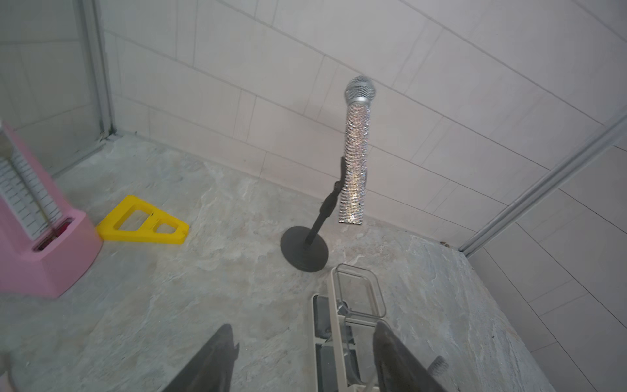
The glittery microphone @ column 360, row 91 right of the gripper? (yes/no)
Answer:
yes
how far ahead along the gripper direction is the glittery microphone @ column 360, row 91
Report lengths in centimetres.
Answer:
32.3 centimetres
